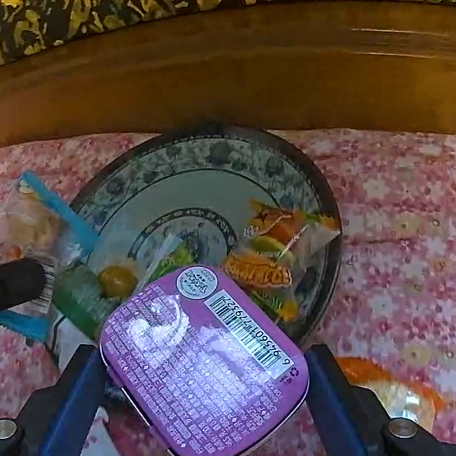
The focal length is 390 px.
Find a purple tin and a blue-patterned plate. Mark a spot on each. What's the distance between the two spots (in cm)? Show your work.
Purple tin: pixel (213, 375), depth: about 10.3 cm
Blue-patterned plate: pixel (189, 183), depth: about 24.2 cm
Difference across the image: about 7.7 cm
Depth difference = 24.2 - 10.3 = 13.9 cm
Total distance = sqrt(difference across the image^2 + depth difference^2) = sqrt(7.7^2 + 13.9^2) = 15.9 cm
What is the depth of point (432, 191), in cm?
17.9
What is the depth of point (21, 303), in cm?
15.4
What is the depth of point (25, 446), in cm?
7.0
